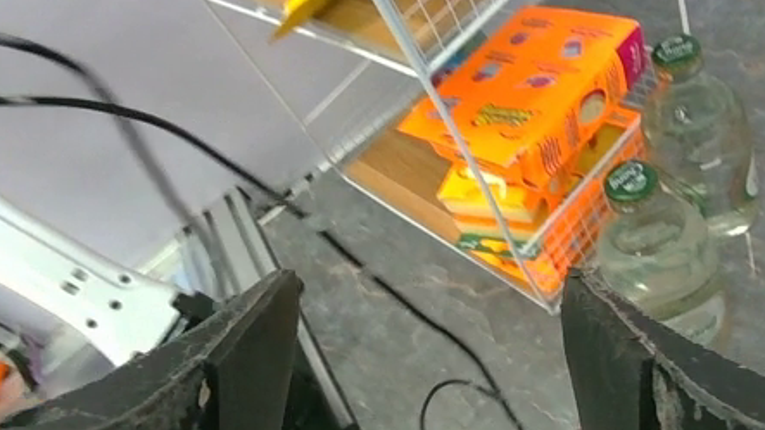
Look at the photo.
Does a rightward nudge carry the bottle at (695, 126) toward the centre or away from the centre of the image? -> away from the centre
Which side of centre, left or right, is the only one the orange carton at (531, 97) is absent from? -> left
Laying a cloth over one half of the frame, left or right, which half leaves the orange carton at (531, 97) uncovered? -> left
